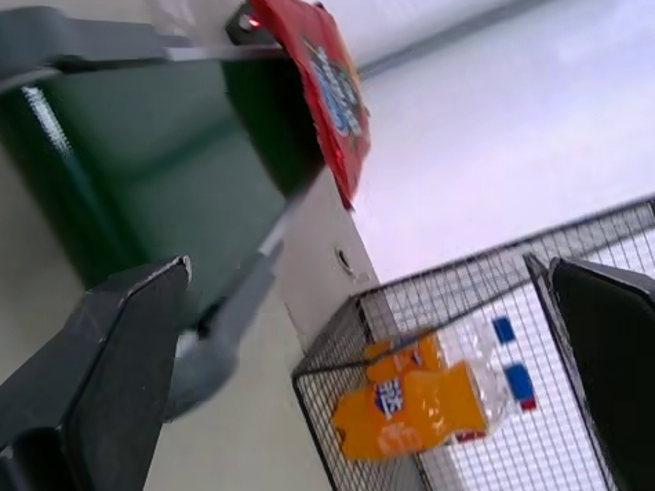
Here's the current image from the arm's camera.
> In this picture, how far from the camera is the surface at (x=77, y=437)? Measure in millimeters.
~61 mm
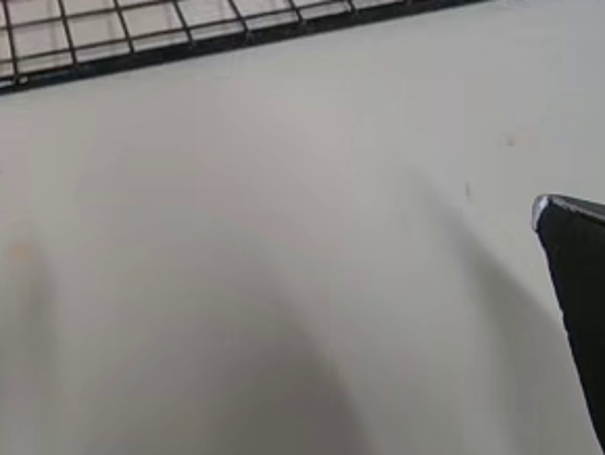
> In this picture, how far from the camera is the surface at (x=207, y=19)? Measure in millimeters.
~191 mm
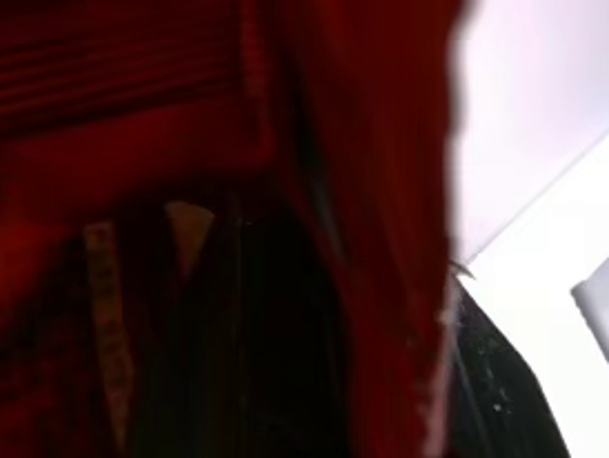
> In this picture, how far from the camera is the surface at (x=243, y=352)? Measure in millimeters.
~70 mm
